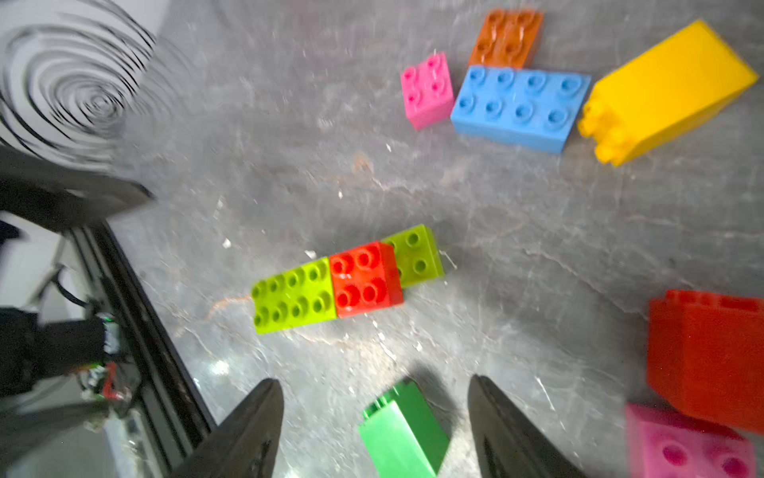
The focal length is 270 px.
- Fingers up or down in cam image for the blue brick at column 515, row 106: Up
- the pink brick at column 425, row 80 lateral side: Right
- distance from fingertips to the yellow brick at column 669, row 90: 16.3 cm
- the orange brick at column 507, row 38 left-right offset: 7.6 cm to the right
